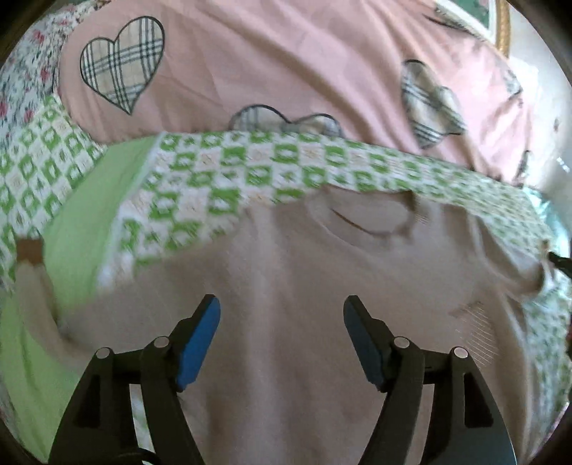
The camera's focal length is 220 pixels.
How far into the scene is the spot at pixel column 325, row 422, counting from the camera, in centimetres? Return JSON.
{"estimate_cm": 13.5}

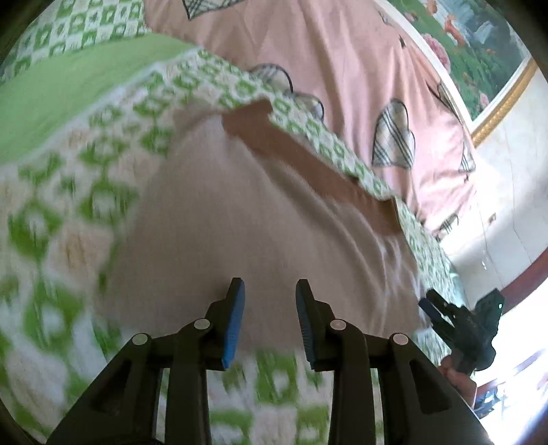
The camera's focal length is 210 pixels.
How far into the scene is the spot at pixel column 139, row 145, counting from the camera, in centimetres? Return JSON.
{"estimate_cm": 16.6}

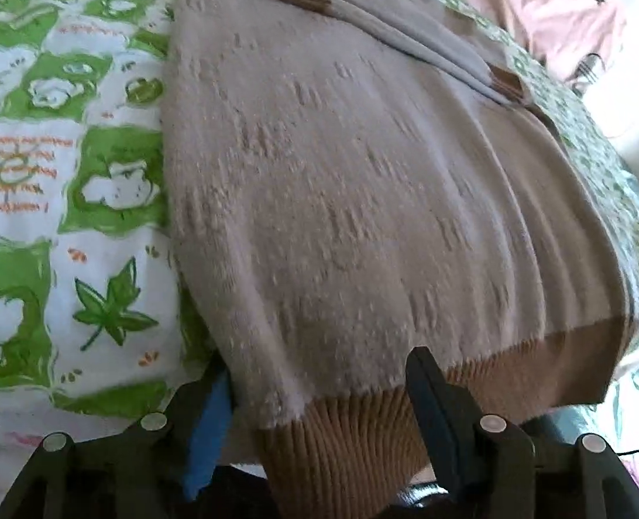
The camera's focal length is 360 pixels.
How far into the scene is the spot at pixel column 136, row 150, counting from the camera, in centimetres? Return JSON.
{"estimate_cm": 11.7}

